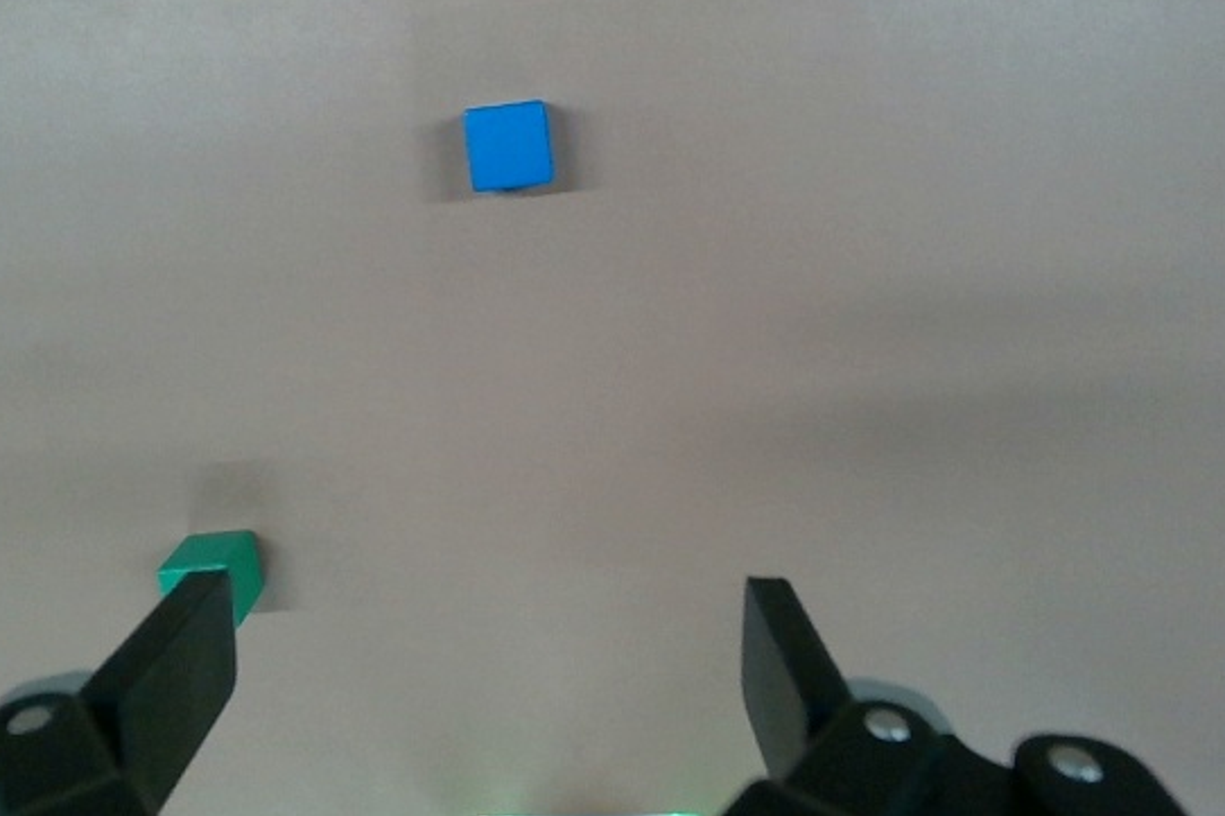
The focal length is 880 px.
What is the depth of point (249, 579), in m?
0.62
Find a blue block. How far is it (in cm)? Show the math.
Pixel: (507, 136)
Opposite edges: (504, 104), (515, 189)
Apparent span = √((515 − 504)² + (189 − 104)²) = 86 px
Actual span ≈ 5.1 cm
Distance from the camera = focal length × actual span / apparent span = 880 × 5.1 / 86 = 52.2 cm
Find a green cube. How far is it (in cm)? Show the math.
Pixel: (229, 550)
Opposite edges: (177, 549), (260, 585)
Apparent span = √((260 − 177)² + (585 − 549)²) = 90 px
Actual span ≈ 6.3 cm
Distance from the camera = focal length × actual span / apparent span = 880 × 6.3 / 90 = 61.6 cm
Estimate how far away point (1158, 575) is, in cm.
62.6
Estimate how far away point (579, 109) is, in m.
0.57
